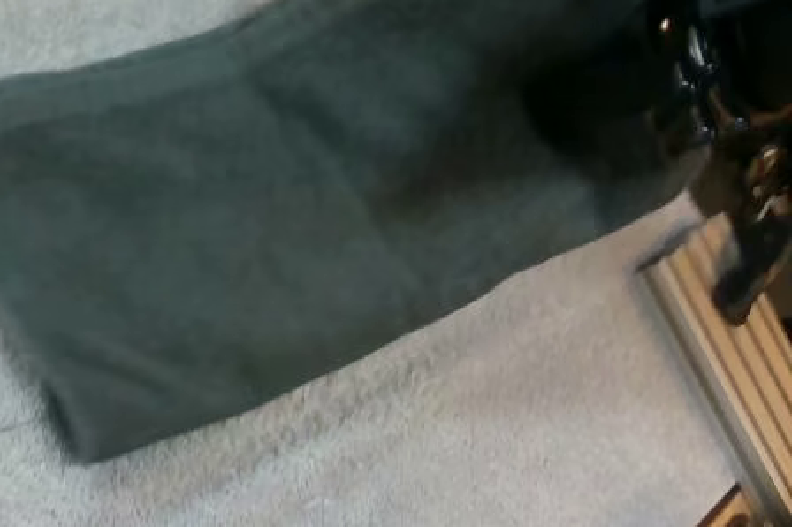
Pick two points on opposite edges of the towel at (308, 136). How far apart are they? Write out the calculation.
Physical size ≈ 14.4 cm
Edge pixels: (263, 5), (381, 345)
Size in the image = √((381 − 263)² + (345 − 5)²) = 360 px
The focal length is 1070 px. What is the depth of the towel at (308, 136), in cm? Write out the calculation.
Depth = focal length × physical size ÷ size in the image = 1070 × 14.4 ÷ 360 = 42.8 cm
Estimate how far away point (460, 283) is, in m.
0.47
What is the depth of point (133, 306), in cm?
37.2
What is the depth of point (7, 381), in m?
0.34
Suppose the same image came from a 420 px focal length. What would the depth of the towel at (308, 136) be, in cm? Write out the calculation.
Depth = focal length × physical size ÷ size in the image = 420 × 14.4 ÷ 360 = 16.8 cm
